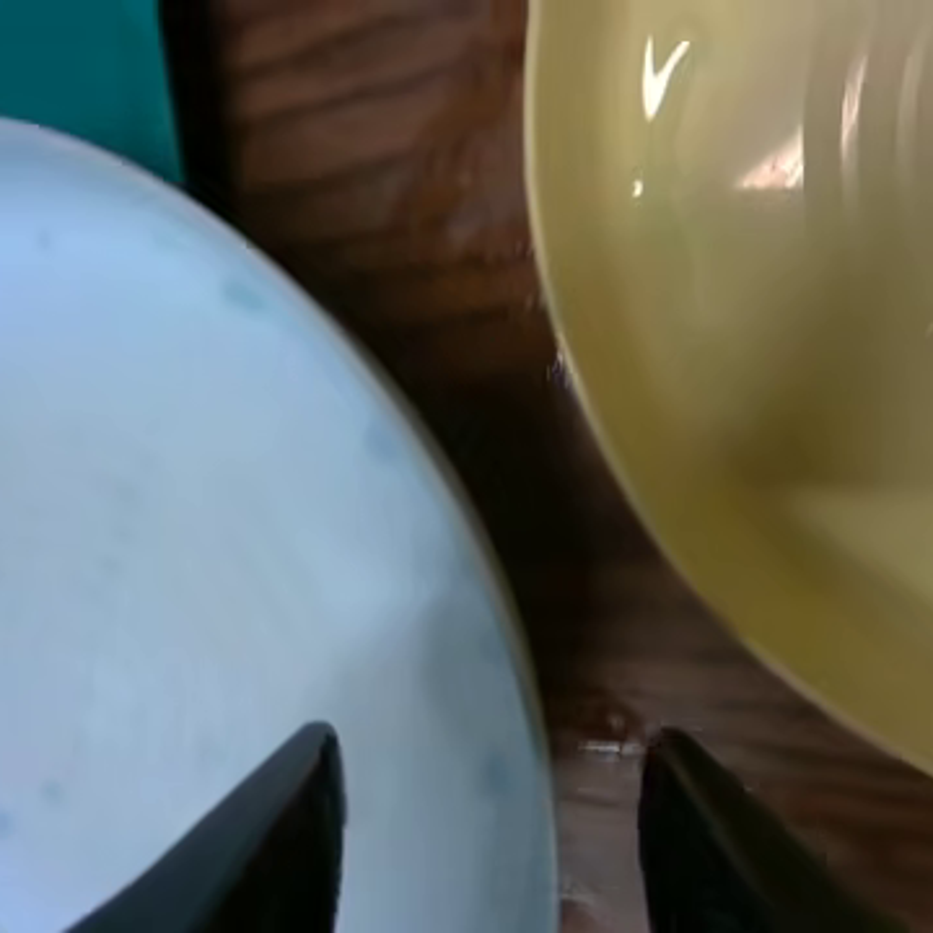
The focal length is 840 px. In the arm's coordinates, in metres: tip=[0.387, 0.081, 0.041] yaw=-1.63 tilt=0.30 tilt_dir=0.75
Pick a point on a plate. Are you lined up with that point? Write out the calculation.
Plate: at (76, 545)
Going straight down, the gripper lands at: (552, 611)
Gap right in the picture ≈ -0.085 m
Gap up in the picture ≈ 0.007 m
Picture right, in the arm's axes = (cos(yaw), sin(yaw)) = (cos(-1.63), sin(-1.63)) = (-0.059, -0.998)
Picture up, in the arm's axes = (-sin(yaw), cos(yaw)) = (0.998, -0.059)
Move = gap right · picture right + gap up · picture up = -0.085 · (-0.059, -0.998) + 0.007 · (0.998, -0.059) = (0.012, 0.084) m
Goal = tip + move = (0.387, 0.081) + (0.012, 0.084) = (0.399, 0.165) m
Length of the move = √(0.012² + 0.084²) = 0.085 m
Lined up (within 0.02 m)? 0.085 ≥ 0.02, so no
